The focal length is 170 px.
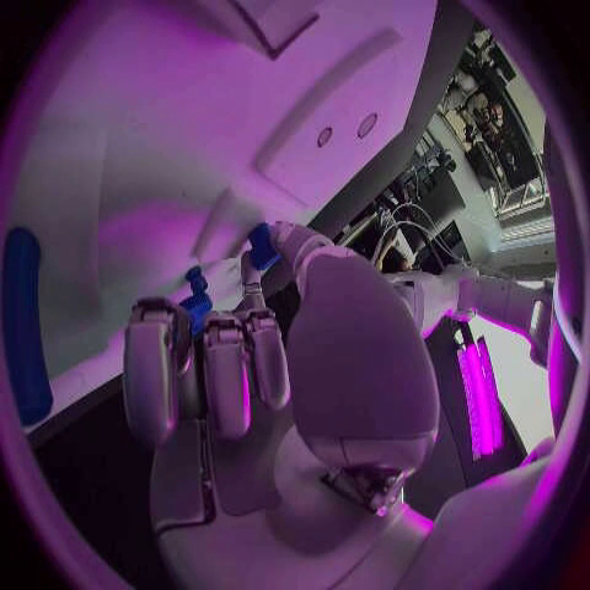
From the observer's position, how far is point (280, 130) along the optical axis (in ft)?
0.239

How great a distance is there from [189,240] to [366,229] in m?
1.551

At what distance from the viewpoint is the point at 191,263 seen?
11.3 centimetres

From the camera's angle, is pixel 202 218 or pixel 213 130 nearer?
pixel 213 130

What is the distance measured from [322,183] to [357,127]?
5.8 cm

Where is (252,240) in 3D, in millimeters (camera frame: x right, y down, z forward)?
(-31, -36, 131)

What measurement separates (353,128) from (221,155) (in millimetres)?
98

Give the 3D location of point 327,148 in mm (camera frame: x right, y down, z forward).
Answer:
(27, -86, 101)

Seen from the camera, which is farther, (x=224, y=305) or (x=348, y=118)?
(x=224, y=305)

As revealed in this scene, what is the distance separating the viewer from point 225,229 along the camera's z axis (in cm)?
10.5

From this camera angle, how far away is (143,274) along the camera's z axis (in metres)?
0.078

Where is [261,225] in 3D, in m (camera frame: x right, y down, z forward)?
(-0.024, -0.046, 0.131)

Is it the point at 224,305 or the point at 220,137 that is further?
the point at 224,305

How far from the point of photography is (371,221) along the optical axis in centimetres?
133.5

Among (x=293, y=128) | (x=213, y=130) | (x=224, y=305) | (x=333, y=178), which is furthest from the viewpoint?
(x=224, y=305)

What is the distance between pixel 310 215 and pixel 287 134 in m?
0.137

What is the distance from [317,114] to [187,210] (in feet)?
0.270

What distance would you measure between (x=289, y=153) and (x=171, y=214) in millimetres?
71

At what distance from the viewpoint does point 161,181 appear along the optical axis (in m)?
0.051

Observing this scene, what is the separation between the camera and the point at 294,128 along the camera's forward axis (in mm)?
72

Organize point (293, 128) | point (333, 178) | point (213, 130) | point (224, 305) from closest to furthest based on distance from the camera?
point (213, 130)
point (293, 128)
point (333, 178)
point (224, 305)

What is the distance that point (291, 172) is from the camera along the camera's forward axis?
0.332 ft

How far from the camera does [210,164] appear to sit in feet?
0.207
